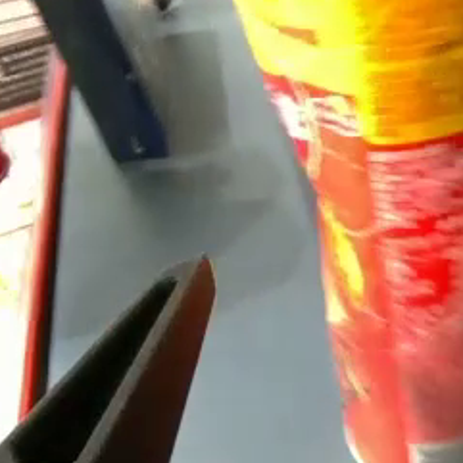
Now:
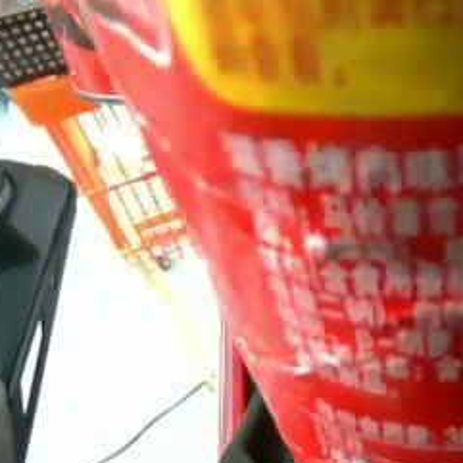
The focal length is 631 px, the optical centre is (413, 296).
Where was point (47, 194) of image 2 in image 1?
out of view
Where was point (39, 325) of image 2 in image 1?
out of view
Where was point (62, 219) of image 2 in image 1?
out of view
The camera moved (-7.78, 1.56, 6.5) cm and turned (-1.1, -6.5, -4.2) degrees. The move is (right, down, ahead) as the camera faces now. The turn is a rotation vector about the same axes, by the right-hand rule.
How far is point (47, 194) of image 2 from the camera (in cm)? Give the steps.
Same point in image 1: out of view, so can't triangulate
Estimated depth ≈ 47.8 cm
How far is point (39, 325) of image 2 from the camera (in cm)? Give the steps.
Same point in image 1: out of view, so can't triangulate
Estimated depth ≈ 43.1 cm
